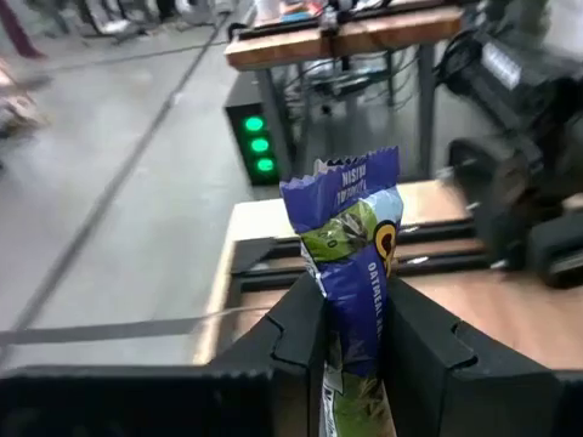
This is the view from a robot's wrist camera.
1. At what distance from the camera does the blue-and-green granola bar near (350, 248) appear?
0.08 m
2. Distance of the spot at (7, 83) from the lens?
3.93 m
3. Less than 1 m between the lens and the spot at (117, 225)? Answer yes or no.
no
